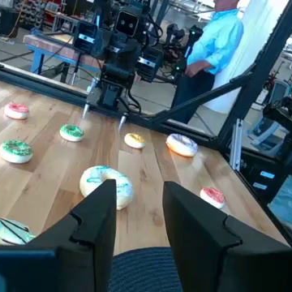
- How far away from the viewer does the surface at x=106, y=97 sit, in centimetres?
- 73.0 centimetres.
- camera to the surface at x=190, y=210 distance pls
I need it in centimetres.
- 8.0 centimetres.
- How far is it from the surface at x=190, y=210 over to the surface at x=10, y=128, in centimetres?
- 48.9 centimetres.
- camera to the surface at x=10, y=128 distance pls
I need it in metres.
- 0.482 metres.
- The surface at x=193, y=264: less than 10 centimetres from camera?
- Yes.
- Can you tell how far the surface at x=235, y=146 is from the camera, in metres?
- 0.765 metres.
